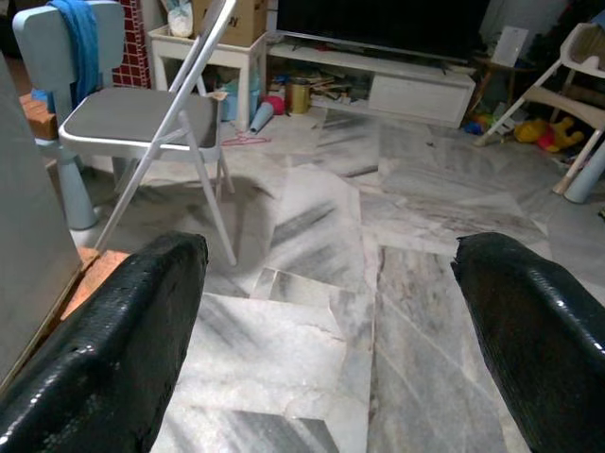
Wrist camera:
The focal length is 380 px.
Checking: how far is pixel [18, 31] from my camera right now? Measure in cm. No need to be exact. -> 84
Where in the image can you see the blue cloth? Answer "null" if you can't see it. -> [77, 39]
